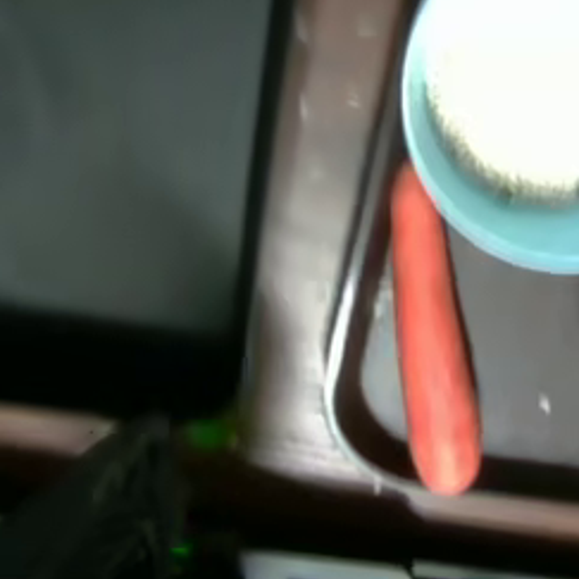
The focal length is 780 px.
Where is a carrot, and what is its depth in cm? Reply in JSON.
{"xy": [437, 332], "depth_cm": 29.5}
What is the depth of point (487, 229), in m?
0.260
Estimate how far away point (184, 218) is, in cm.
29.2
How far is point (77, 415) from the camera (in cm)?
31.4
